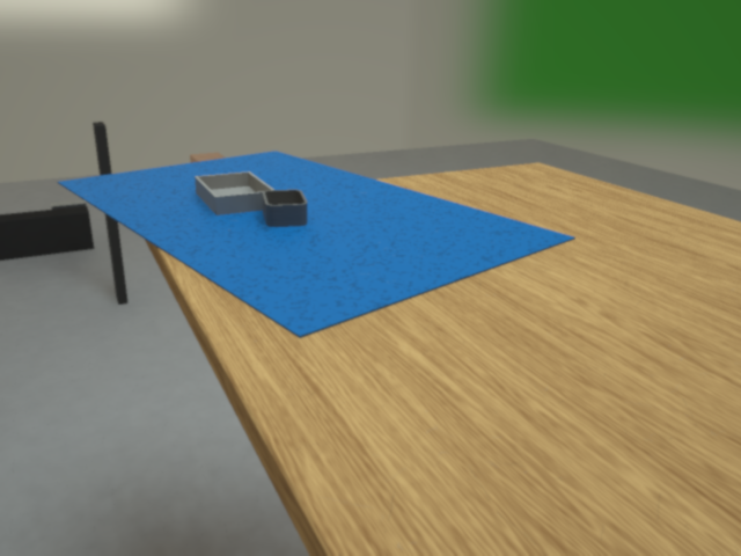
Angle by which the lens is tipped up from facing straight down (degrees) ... 67
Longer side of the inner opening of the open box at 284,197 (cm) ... 7
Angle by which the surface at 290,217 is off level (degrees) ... 90
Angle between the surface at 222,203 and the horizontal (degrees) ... 89
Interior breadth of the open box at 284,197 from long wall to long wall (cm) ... 5
